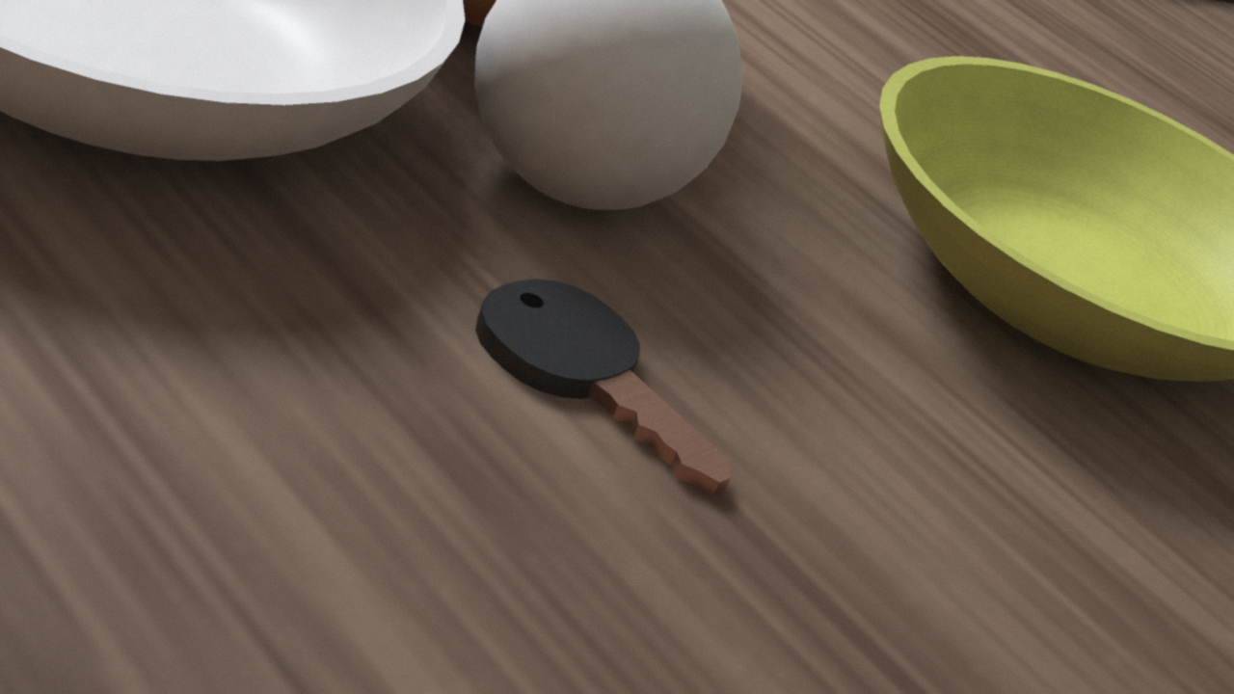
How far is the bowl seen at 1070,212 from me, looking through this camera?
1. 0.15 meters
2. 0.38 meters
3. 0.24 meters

2

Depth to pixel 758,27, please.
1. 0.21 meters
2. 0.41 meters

2

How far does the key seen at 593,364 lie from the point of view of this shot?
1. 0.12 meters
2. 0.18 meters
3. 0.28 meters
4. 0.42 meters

3

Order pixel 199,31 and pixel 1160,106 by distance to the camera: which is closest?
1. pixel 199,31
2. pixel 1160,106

1

